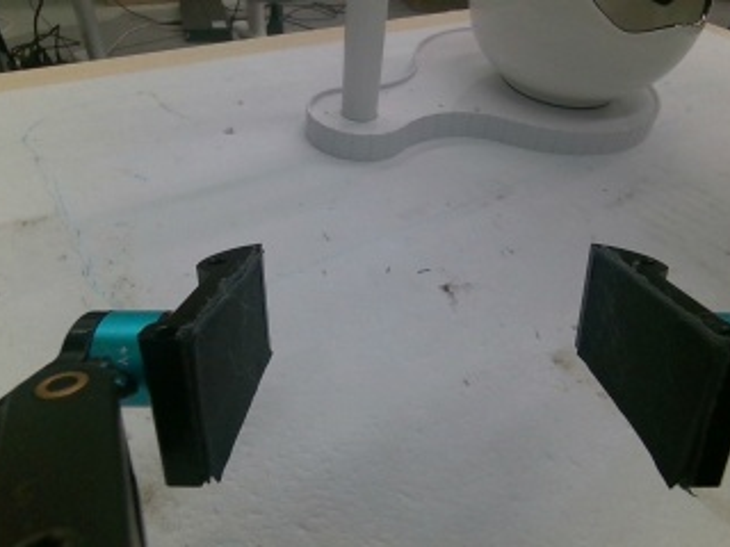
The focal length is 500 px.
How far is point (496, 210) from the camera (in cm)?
24.8
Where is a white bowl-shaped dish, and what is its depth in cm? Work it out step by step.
Position in the image: (578, 51)
Edges: (484, 53), (685, 53)
Size in the image = 685 - 484 = 201 px
Actual size ~ 11.0 cm
Depth = focal length * actual size / size in the image = 500 * 11.0 / 201 = 27.4 cm
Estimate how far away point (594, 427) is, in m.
0.166
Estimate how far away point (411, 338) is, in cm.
18.5
